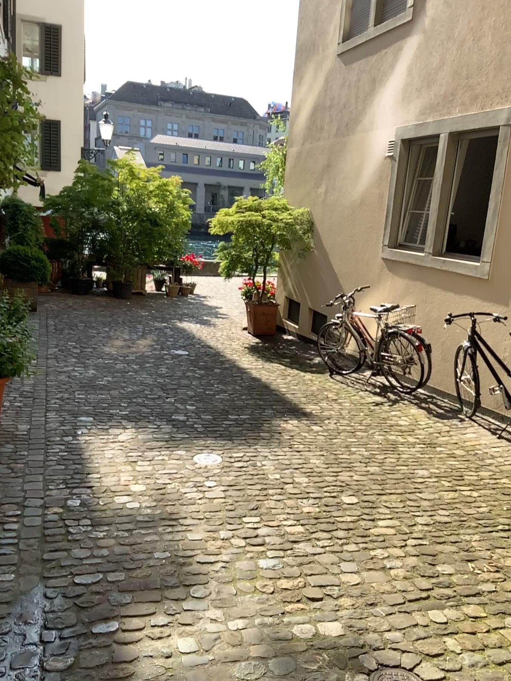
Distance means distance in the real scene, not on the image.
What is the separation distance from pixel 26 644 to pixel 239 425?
114 inches

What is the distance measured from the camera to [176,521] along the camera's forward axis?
122 inches

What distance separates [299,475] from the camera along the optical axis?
385cm

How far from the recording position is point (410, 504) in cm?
351

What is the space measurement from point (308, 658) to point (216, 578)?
0.59m

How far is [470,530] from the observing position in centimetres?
324

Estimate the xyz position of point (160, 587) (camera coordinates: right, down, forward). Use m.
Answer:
(-0.39, 1.02, 2.51)

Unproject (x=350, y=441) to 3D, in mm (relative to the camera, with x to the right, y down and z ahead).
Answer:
(718, 768, 4576)

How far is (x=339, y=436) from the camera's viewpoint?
4.71 m

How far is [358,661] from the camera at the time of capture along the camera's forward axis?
214 cm

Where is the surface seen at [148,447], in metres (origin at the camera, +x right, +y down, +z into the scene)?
(-0.73, 0.74, 4.17)

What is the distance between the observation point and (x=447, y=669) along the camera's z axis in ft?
6.99

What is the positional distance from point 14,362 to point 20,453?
852mm

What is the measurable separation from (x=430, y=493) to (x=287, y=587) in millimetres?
1455

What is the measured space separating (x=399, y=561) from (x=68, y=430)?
2.57m

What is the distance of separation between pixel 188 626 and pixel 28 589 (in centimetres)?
68

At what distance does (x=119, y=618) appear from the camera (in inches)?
90.1

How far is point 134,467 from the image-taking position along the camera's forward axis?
12.4ft
